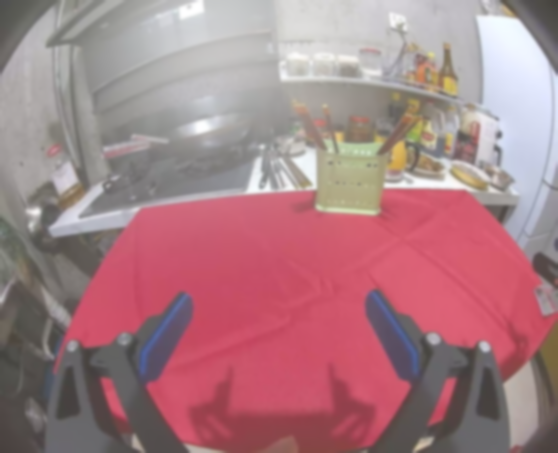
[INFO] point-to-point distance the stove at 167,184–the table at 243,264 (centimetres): 46.0
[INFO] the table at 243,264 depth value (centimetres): 33.6
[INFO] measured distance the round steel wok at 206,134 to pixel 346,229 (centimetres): 41.9
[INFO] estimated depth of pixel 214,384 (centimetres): 19.2
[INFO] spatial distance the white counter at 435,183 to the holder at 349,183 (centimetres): 38.2
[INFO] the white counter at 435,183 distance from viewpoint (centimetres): 52.1
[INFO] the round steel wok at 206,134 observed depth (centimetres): 49.7
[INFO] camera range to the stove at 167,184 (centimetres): 61.3
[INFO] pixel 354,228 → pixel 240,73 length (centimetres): 72.5
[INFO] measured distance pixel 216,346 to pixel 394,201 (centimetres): 46.0
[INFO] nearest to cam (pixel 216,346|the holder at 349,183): pixel 216,346
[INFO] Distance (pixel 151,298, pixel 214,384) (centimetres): 17.4
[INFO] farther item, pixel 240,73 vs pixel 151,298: pixel 240,73
